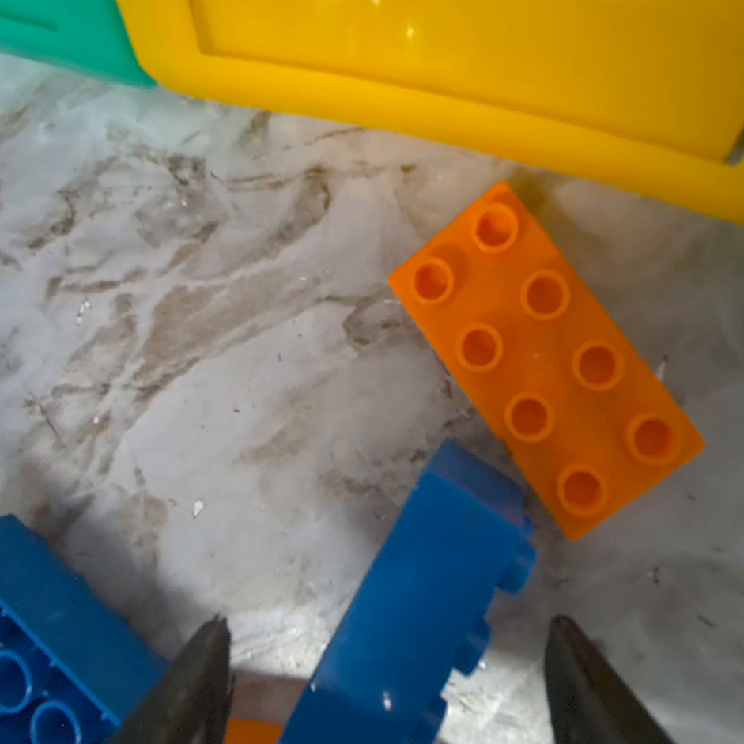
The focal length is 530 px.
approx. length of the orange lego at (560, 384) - 6.3 cm.
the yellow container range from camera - 7.2 cm.
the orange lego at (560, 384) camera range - 10.8 cm.
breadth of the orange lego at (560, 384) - 3.1 cm.
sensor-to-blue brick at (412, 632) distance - 9.2 cm.
